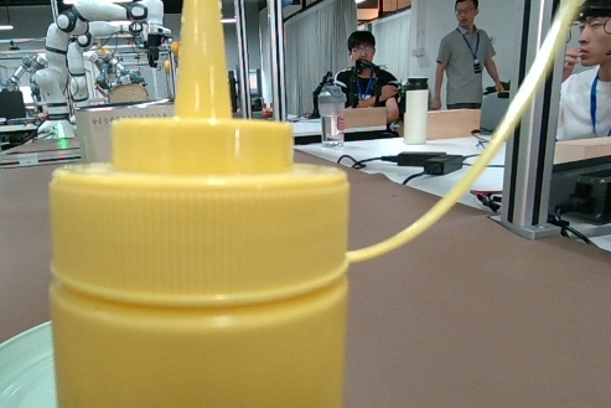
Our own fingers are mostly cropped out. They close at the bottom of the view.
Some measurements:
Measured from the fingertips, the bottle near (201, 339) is 0.09 m away.
